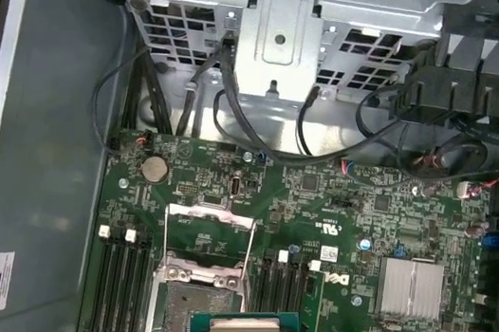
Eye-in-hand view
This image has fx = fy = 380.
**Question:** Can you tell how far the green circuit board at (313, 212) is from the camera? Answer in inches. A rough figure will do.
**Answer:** Approximately 12 in

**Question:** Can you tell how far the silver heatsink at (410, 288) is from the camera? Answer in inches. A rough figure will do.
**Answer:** Approximately 11 in

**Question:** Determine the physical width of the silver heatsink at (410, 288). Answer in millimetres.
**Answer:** Approximately 47 mm

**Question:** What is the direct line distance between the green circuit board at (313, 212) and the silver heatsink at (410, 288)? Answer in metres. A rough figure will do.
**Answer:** Approximately 0.09 m

